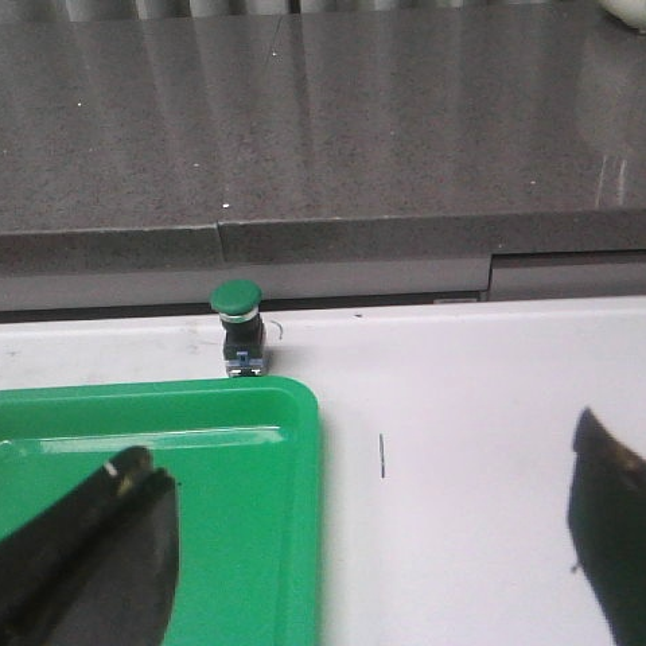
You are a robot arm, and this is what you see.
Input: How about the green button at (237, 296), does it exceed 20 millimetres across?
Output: Yes
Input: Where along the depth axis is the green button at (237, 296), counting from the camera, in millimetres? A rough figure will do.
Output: 489 millimetres from the camera.
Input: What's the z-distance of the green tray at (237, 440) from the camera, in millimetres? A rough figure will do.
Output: Depth: 475 millimetres.
